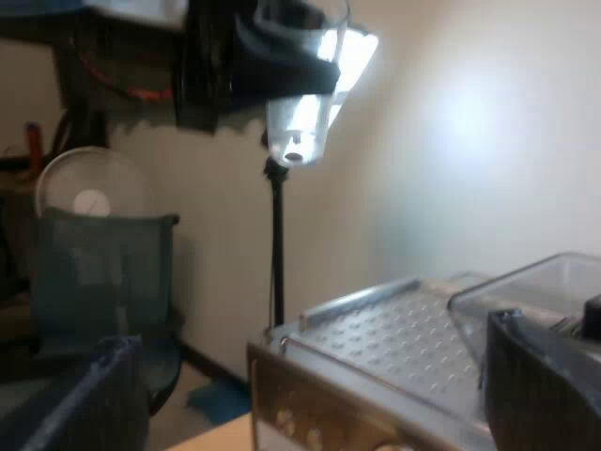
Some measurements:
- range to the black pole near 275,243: 1.421 metres
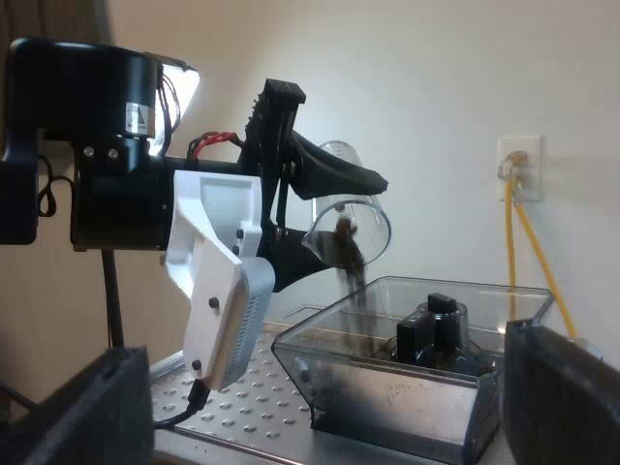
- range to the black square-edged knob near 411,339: 0.361 metres
